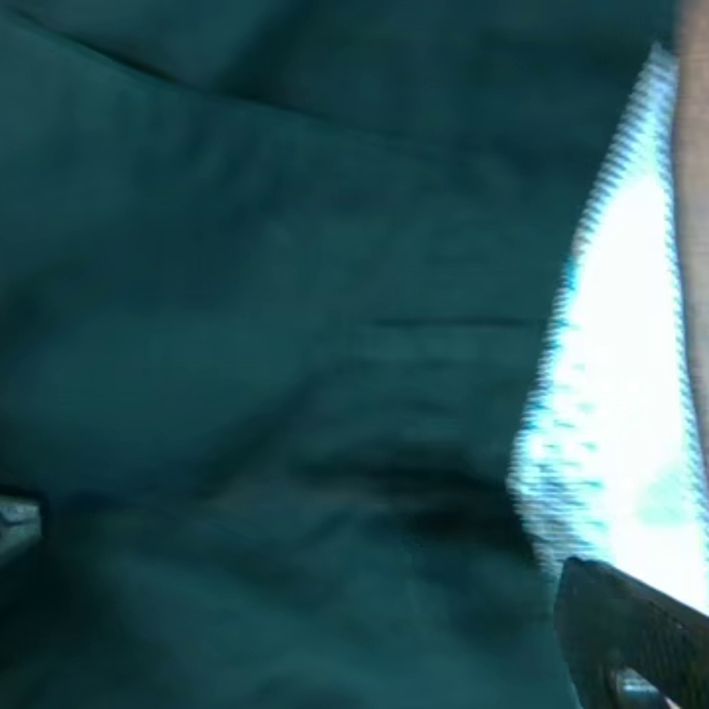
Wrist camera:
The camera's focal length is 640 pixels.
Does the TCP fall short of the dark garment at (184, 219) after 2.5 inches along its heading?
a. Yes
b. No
a.
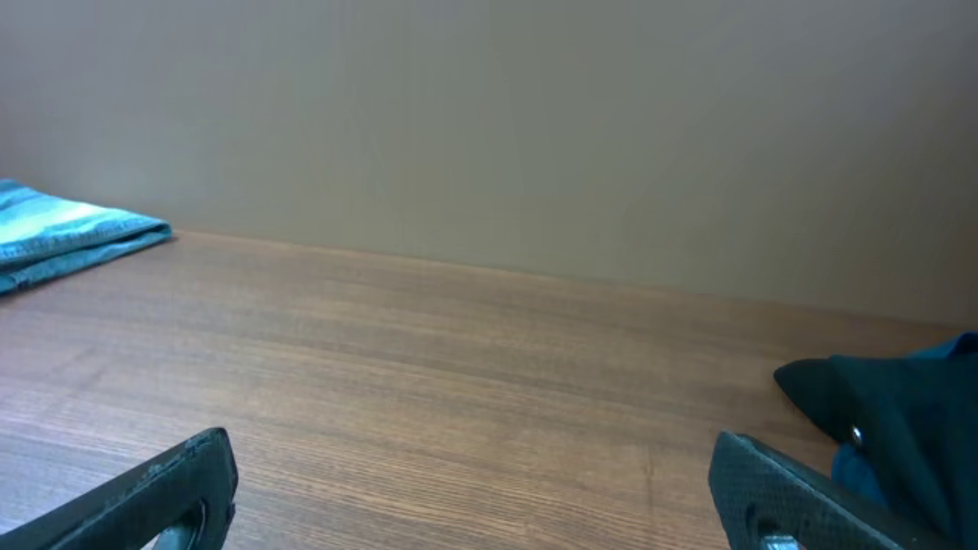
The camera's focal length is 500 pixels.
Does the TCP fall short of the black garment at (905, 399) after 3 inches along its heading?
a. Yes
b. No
a.
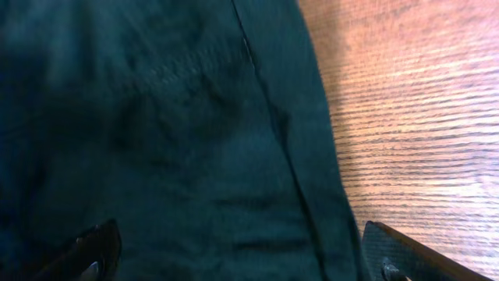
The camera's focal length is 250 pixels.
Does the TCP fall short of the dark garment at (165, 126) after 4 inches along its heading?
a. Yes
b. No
b.
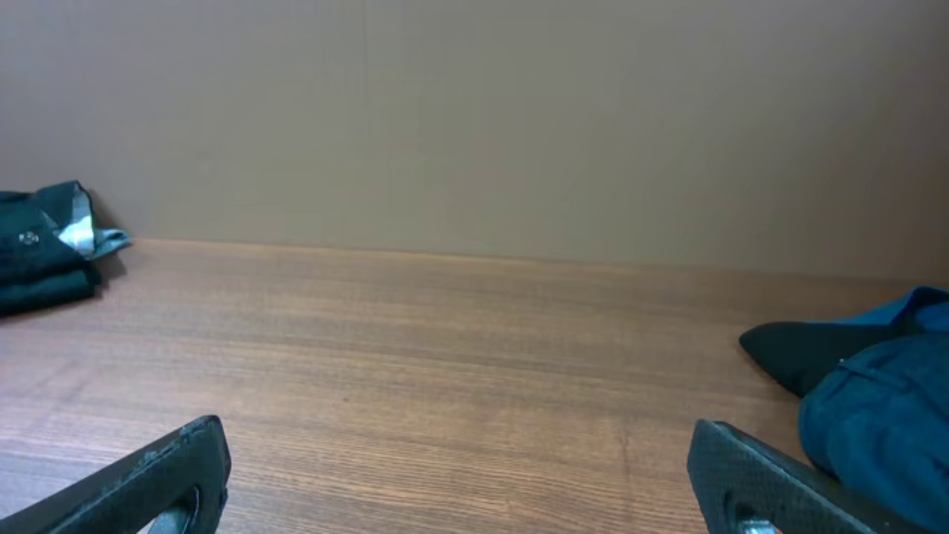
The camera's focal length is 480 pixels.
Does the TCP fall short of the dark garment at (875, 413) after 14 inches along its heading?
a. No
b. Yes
a.
